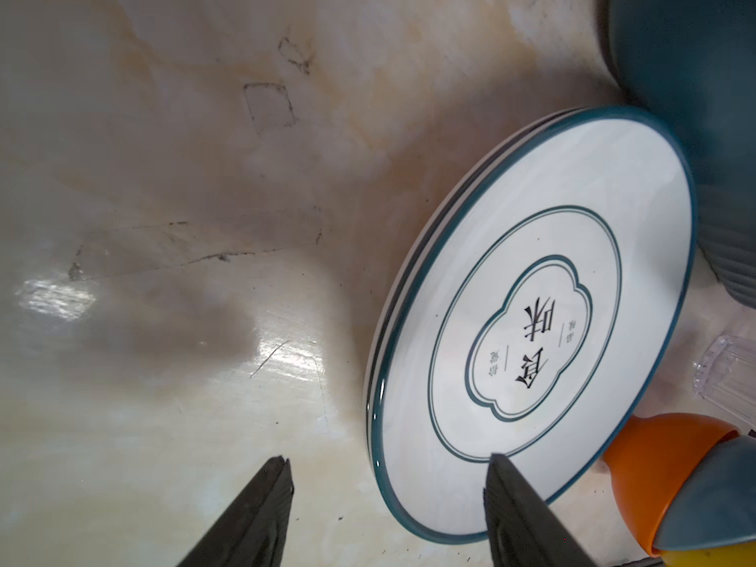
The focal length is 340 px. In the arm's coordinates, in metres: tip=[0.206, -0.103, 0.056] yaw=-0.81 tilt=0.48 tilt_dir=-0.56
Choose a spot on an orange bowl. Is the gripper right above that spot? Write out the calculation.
Orange bowl: at (654, 455)
Where the gripper would land: (323, 378)
Gap right in the image ≈ 0.236 m
Gap up in the image ≈ -0.115 m
Image right, in the arm's axes = (cos(yaw), sin(yaw)) = (cos(-0.81), sin(-0.81)) = (0.689, -0.724)
Image up, in the arm's axes = (-sin(yaw), cos(yaw)) = (0.724, 0.689)
Move = gap right × image right + gap up × image up = 0.236 × (0.689, -0.724) + (-0.115) × (0.724, 0.689) = (0.079, -0.250) m
New position = tip + move = (0.206, -0.103) + (0.079, -0.250) = (0.285, -0.353) m
Length of the move = √(0.079² + (-0.250)²) = 0.262 m
Lined up (within 0.02 m)? 0.262 ≥ 0.02, so no
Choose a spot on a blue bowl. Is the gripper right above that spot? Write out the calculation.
Blue bowl: at (754, 492)
Where the gripper would land: (323, 378)
Gap right in the image ≈ 0.240 m
Gap up in the image ≈ -0.102 m
Image right, in the arm's axes = (cos(yaw), sin(yaw)) = (cos(-0.81), sin(-0.81)) = (0.689, -0.724)
Image up, in the arm's axes = (-sin(yaw), cos(yaw)) = (0.724, 0.689)
Move = gap right × image right + gap up × image up = 0.240 × (0.689, -0.724) + (-0.102) × (0.724, 0.689) = (0.092, -0.244) m
New position = tip + move = (0.206, -0.103) + (0.092, -0.244) = (0.298, -0.347) m
Length of the move = √(0.092² + (-0.244)²) = 0.261 m
Lined up (within 0.02 m)? 0.261 ≥ 0.02, so no
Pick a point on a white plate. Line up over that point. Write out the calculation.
White plate: at (534, 303)
Where the gripper would land: (323, 378)
Gap right in the image ≈ 0.102 m
Gap up in the image ≈ 0.017 m
Image right, in the arm's axes = (cos(yaw), sin(yaw)) = (cos(-0.81), sin(-0.81)) = (0.689, -0.724)
Image up, in the arm's axes = (-sin(yaw), cos(yaw)) = (0.724, 0.689)
Move = gap right × image right + gap up × image up = 0.102 × (0.689, -0.724) + 0.017 × (0.724, 0.689) = (0.083, -0.062) m
New position = tip + move = (0.206, -0.103) + (0.083, -0.062) = (0.289, -0.165) m
Length of the move = √(0.083² + (-0.062)²) = 0.104 m
Lined up before the move (within 0.02 m)? 0.104 ≥ 0.02, so no
